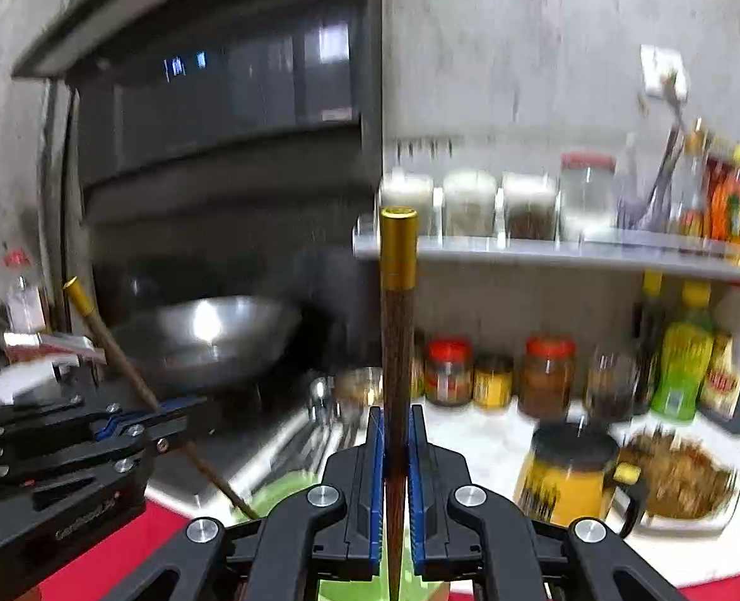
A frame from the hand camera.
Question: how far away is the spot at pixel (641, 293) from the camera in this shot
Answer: About 21.3 inches

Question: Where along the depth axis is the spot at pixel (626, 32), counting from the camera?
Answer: About 17.7 inches

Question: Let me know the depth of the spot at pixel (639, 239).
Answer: About 17.4 inches

